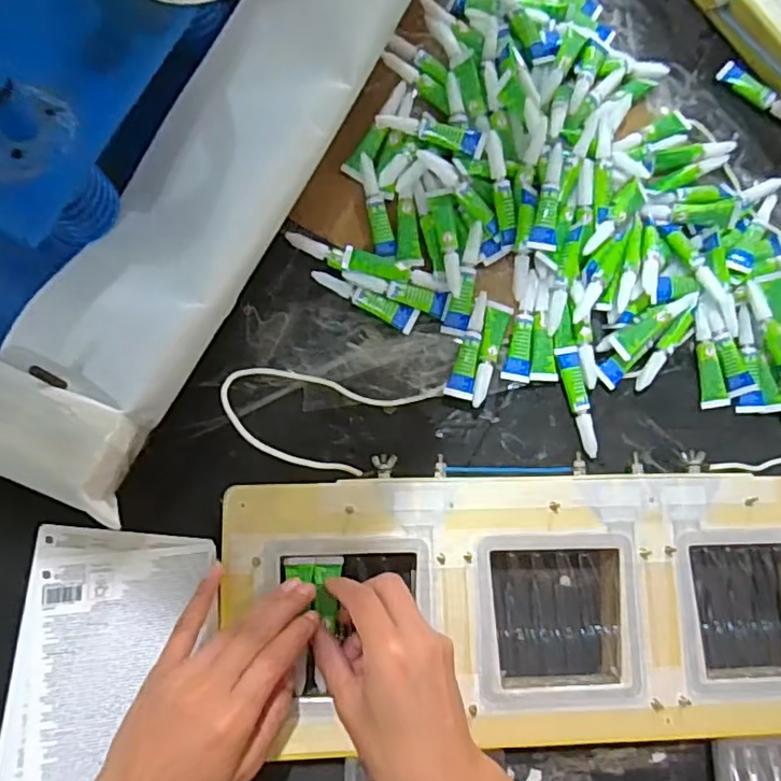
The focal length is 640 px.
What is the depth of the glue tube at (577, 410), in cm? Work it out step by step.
Edges: (564, 349), (593, 459)
Actual size ≈ 8.3 cm
Size in pixels = sqrt((593 - 564)^2 + (459 - 349)^2) = 114 px
Distance from the camera = focal length * actual size / size in pixels = 640 * 8.3 / 114 = 46.6 cm
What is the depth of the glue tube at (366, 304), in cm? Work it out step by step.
Edges: (311, 275), (418, 320)
Actual size ≈ 8.5 cm
Size in pixels = sqrt((418 - 311)^2 + (320 - 275)^2) = 116 px
Distance from the camera = focal length * actual size / size in pixels = 640 * 8.5 / 116 = 46.9 cm
